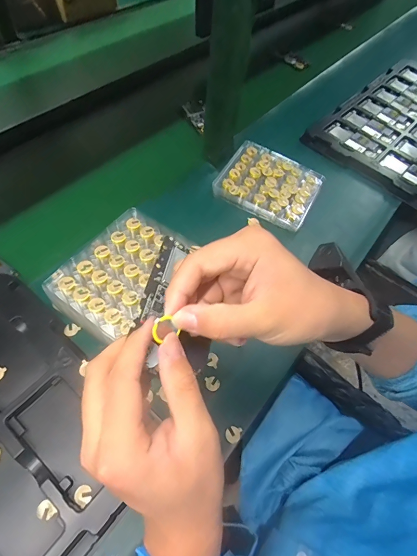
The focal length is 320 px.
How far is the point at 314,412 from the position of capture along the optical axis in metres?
0.545

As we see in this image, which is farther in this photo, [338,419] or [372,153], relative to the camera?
[372,153]

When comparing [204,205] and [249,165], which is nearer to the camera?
[249,165]

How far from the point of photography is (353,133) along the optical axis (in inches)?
27.90

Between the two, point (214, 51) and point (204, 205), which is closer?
point (214, 51)

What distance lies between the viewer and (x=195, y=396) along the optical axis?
207 mm

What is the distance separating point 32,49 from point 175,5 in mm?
403

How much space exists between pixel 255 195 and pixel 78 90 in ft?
2.474

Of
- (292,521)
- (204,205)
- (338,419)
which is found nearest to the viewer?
(292,521)

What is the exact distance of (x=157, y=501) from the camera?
19.1 cm

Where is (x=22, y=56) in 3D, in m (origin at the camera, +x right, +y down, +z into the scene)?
(-0.507, -0.604, 0.877)

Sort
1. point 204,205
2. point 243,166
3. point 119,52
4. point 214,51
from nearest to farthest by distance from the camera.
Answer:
point 214,51 → point 243,166 → point 204,205 → point 119,52

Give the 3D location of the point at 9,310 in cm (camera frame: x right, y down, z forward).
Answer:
(-26.2, 4.2, 42.4)

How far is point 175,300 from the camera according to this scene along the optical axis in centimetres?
22.0

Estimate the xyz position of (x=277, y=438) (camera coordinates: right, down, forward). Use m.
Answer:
(0.111, 0.259, 0.521)

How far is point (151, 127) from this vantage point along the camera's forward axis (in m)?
1.064

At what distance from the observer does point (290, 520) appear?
34.9cm

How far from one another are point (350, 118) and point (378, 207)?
0.897 ft

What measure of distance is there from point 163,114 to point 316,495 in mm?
1045

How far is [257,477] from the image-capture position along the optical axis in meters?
0.478

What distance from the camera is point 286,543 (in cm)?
32.5

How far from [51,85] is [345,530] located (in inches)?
46.76
